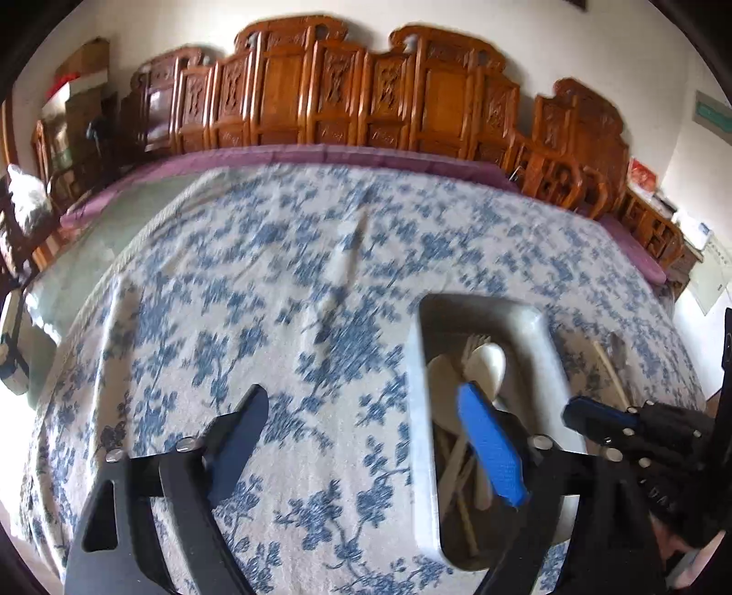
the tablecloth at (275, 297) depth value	0.282 metres.
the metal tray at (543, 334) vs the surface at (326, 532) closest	The surface at (326, 532).
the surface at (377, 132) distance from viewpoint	1.010 metres.
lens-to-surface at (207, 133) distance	0.978 metres.
